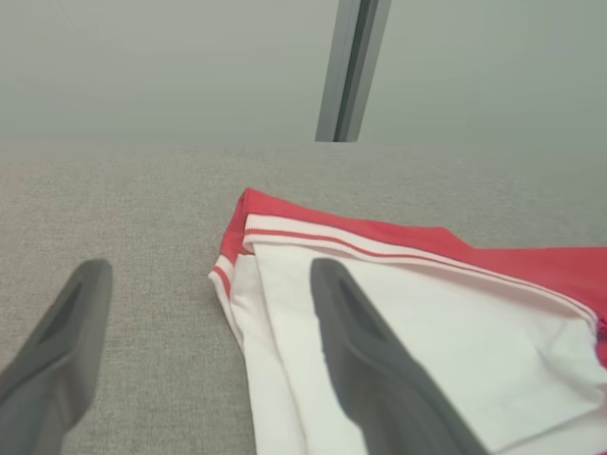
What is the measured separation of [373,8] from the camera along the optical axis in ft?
2.27

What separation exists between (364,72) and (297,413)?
62.6cm

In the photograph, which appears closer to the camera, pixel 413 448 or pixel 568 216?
pixel 413 448

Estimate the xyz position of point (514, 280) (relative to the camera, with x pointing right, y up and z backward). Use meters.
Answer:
(0.094, -0.024, -0.245)

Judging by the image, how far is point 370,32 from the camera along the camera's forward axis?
2.326 ft

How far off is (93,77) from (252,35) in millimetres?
218

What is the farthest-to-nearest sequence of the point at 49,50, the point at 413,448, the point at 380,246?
1. the point at 49,50
2. the point at 380,246
3. the point at 413,448

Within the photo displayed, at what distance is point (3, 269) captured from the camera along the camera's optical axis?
0.23 meters

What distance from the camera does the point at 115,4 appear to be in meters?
0.60

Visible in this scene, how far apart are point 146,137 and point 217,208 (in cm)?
43.2

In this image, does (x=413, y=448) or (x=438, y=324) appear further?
(x=438, y=324)

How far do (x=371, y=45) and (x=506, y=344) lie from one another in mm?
574

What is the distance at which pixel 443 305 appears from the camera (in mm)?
241

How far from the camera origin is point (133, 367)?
0.649ft

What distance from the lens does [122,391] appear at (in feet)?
0.62

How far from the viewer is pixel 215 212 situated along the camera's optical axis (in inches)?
12.17

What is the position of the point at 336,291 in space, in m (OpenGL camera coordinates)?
(0.006, -0.012, -0.095)

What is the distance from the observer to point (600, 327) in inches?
9.78

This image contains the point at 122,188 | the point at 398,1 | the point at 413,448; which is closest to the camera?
the point at 413,448

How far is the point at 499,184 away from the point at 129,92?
1.585ft

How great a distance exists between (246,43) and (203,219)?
0.44 metres

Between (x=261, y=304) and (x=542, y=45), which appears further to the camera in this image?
(x=542, y=45)

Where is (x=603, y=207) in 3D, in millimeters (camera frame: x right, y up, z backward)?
(209, 14, -389)
